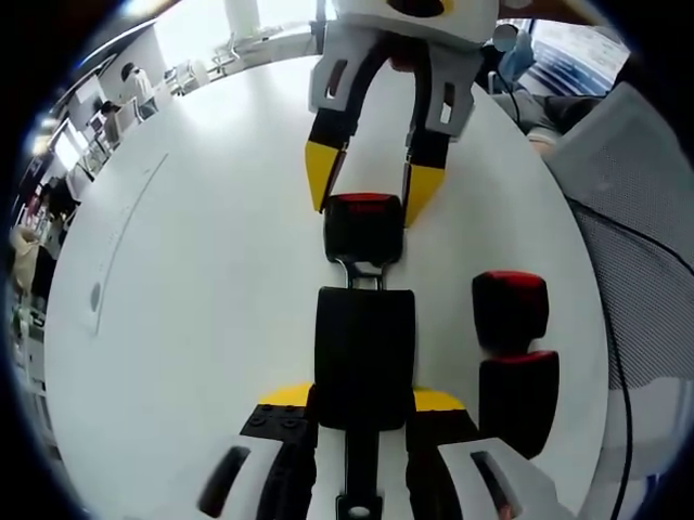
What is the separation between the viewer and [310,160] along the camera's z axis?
13.0cm

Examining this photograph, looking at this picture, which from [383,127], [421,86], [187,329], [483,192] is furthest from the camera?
[383,127]

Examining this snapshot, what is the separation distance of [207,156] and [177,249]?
125 mm

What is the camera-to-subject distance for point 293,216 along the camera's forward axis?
0.16 metres

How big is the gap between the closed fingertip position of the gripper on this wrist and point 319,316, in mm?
44

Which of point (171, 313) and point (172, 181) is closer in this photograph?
point (171, 313)

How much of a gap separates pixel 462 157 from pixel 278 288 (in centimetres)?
21.1

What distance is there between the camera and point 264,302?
0.14 meters

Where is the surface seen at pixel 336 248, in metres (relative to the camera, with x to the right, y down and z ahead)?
(-0.012, -0.017, 0.140)

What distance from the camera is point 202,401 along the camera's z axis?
112 millimetres

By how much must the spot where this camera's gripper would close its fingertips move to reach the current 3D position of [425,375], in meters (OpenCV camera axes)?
(0.038, 0.001, 0.008)

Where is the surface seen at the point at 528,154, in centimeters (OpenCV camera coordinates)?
(23.0, -16.3, 21.0)

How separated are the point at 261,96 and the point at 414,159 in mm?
300

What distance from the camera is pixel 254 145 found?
0.20 meters

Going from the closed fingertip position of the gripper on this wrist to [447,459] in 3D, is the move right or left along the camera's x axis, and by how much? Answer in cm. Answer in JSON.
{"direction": "right", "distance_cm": 2.3}

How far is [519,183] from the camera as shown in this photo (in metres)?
0.19

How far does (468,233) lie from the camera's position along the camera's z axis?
160 mm

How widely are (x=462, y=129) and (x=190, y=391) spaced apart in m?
0.25

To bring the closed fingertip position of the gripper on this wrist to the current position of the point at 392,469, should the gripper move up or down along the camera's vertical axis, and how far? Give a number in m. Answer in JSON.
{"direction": "down", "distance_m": 0.059}

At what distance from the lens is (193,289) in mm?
141

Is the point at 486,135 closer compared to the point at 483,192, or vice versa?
the point at 483,192

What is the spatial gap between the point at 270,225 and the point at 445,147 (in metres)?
0.13

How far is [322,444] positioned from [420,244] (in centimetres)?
14.7

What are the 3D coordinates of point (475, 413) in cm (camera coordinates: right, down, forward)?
(7.6, 8.8, 11.3)

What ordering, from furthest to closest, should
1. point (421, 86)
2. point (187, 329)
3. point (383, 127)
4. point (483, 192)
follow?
point (383, 127) > point (483, 192) > point (187, 329) > point (421, 86)

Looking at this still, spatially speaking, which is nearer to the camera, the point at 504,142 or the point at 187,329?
the point at 187,329

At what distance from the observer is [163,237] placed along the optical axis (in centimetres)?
15.9
